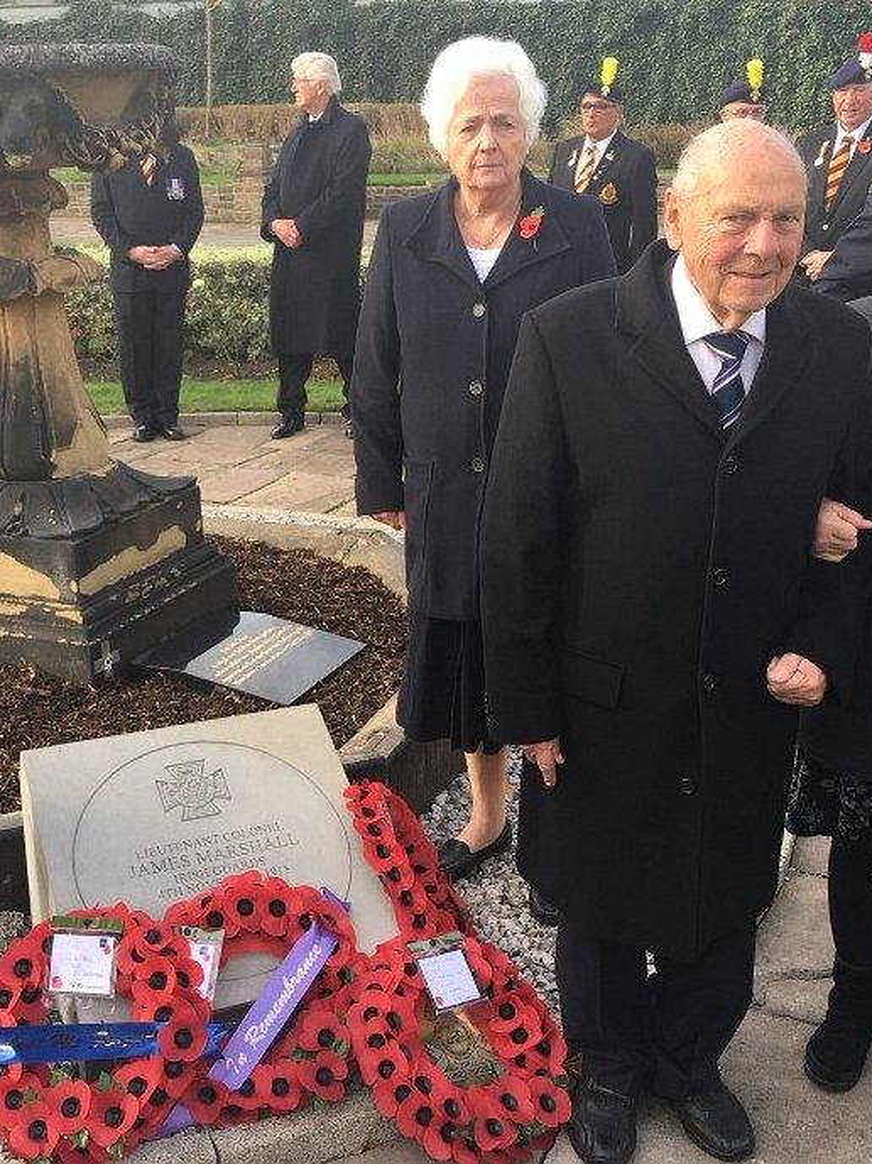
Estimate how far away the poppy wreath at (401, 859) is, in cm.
293.2
